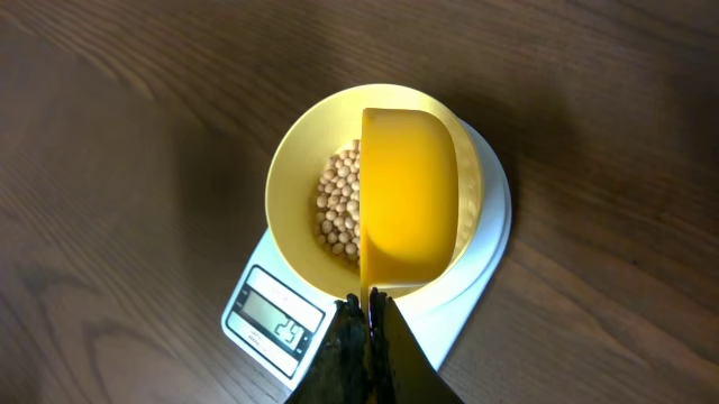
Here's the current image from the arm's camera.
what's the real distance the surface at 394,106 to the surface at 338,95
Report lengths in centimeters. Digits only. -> 3.3
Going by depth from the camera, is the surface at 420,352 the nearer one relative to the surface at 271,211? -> yes
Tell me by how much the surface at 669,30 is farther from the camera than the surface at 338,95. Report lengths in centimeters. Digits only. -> 3.7
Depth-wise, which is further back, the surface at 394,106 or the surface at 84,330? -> surface at 84,330
